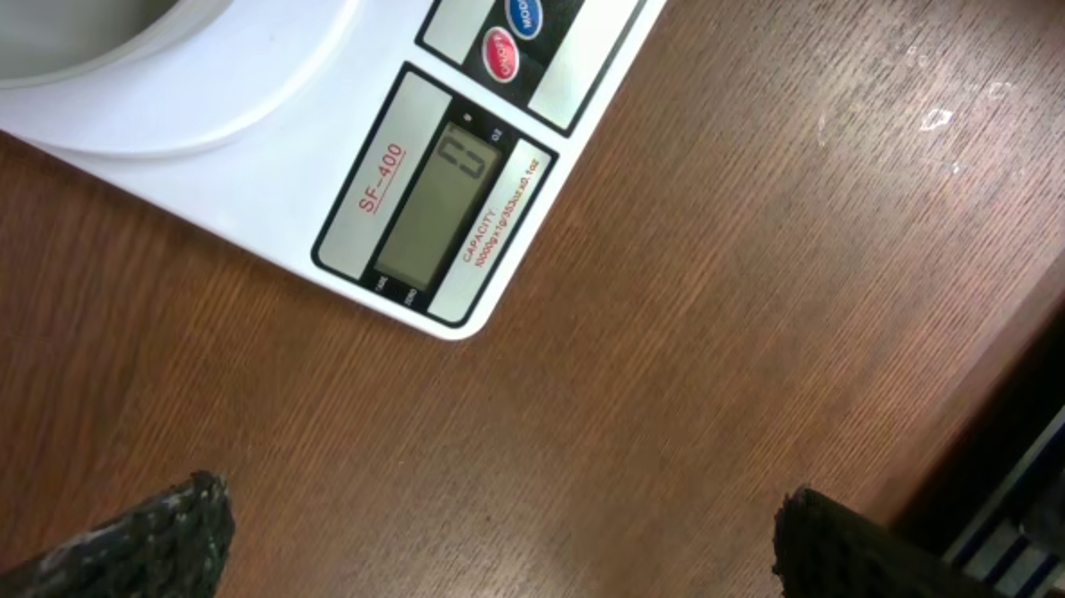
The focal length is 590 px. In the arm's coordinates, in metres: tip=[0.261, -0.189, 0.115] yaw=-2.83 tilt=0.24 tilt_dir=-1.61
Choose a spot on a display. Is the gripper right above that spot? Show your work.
Display: pixel (455, 175)
Going straight down, the gripper lands at: (485, 334)
Offset right in the image: about -0.010 m
Offset up in the image: about 0.055 m
Image right, in the arm's axes = (cos(yaw), sin(yaw)) = (cos(-2.83), sin(-2.83)) = (-0.952, -0.307)
Image up, in the arm's axes = (-sin(yaw), cos(yaw)) = (0.307, -0.952)
Move = offset right * image right + offset up * image up = -0.010 * (-0.952, -0.307) + 0.055 * (0.307, -0.952) = (0.026, -0.049) m
Goal = tip + move = (0.261, -0.189) + (0.026, -0.049) = (0.287, -0.238) m
Distance to move = sqrt(0.026^2 + (-0.049)^2) = 0.055 m
Lined up (within 0.02 m)? 0.055 >= 0.02, so no
